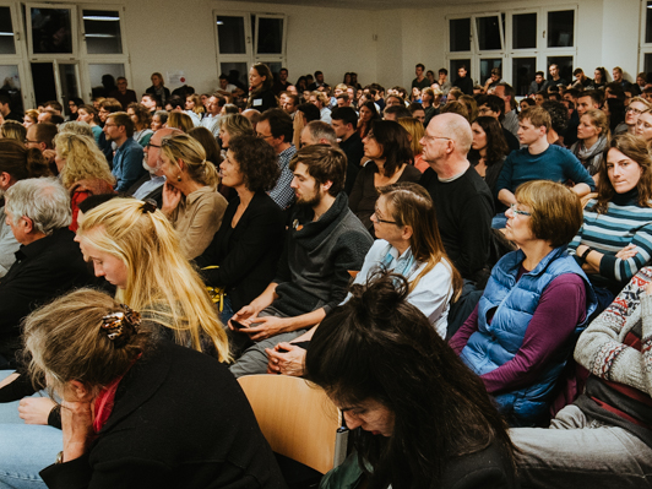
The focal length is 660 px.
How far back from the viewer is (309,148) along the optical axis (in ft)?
10.1

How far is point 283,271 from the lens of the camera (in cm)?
335

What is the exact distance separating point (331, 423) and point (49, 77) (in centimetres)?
1331

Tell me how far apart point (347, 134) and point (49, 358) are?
14.3 feet

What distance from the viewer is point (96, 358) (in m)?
1.54

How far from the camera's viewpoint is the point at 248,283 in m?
3.34

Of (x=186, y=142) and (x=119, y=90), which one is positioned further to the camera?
(x=119, y=90)

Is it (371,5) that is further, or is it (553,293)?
(371,5)

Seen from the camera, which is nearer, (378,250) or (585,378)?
(585,378)

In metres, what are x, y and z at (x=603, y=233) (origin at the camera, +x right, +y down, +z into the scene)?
(1.30, -0.05, 2.89)

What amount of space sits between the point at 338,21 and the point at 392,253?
15.4m

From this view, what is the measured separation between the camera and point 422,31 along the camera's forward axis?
17.5 m

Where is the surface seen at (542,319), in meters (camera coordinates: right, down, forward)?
(0.69, 0.24, 2.01)

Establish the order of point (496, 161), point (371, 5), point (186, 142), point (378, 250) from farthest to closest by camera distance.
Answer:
point (371, 5)
point (496, 161)
point (186, 142)
point (378, 250)

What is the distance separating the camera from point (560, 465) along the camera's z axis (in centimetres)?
166

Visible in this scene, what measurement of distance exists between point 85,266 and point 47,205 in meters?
0.29

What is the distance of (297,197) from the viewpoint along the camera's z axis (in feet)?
10.3

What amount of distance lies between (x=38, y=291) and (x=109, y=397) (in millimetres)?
1195

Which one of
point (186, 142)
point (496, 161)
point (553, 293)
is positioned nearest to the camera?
point (553, 293)

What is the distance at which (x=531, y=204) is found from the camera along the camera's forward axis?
219 cm

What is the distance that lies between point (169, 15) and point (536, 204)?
543 inches

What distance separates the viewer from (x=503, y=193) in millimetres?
3830

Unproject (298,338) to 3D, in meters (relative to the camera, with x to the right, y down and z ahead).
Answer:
(-0.09, 0.40, 2.88)
